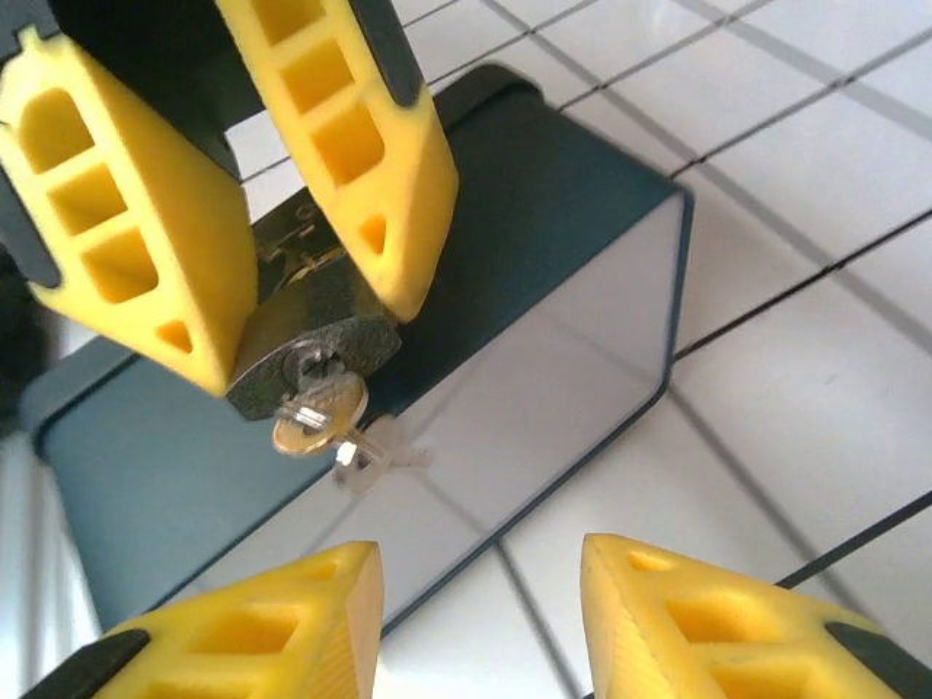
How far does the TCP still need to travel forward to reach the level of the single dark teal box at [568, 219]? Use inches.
Roughly 3.1 inches
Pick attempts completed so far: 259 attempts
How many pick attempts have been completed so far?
259 attempts
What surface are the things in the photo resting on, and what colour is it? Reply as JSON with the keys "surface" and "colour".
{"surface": "tiles", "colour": "white"}
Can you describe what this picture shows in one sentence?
Yellow gripper fingers hold a metal lock with keys hanging from it, above a dark teal box-like object on white tiles, while another pair of yellow fingers shows at the bottom edge.
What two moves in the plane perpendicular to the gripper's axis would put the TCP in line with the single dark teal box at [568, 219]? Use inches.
0.9 inches right, 1.5 inches up
